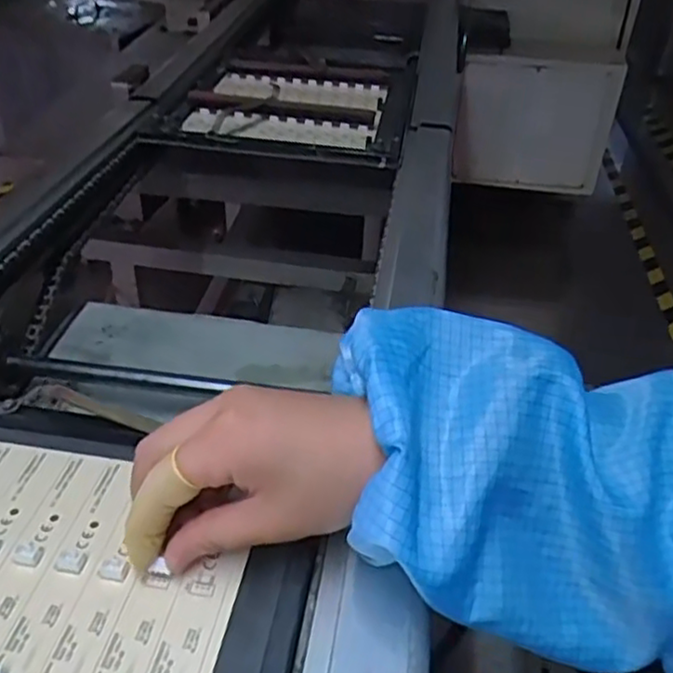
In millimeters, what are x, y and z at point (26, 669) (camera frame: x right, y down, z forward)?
(-121, 130, 268)

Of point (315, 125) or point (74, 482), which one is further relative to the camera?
point (315, 125)

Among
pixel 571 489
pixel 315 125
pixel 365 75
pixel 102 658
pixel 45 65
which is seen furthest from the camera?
pixel 45 65

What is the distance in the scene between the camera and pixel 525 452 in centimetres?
29.8

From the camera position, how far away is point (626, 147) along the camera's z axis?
85.28 inches

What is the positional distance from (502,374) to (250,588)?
5.66 inches

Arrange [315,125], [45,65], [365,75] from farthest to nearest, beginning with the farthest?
[45,65]
[365,75]
[315,125]

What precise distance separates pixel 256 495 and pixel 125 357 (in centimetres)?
33.7

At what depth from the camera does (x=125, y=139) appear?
0.664 m

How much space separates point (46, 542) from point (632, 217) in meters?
1.935

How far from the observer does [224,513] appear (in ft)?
0.951

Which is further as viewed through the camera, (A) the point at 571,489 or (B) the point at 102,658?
(A) the point at 571,489

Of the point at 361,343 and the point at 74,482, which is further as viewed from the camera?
the point at 74,482

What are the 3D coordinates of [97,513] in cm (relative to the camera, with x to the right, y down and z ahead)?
(-11.4, 8.5, 32.9)

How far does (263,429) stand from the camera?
0.275 m

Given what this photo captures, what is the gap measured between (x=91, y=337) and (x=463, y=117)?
1.261 meters

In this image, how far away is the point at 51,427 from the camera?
36.8cm

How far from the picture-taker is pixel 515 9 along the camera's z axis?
1472 mm

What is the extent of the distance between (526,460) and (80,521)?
20.8 cm

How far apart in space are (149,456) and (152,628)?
0.231ft

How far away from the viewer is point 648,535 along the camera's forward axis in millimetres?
291

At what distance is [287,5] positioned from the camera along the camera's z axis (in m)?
1.204

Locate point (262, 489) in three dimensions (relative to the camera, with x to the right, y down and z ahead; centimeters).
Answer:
(-3.0, 6.2, 27.9)
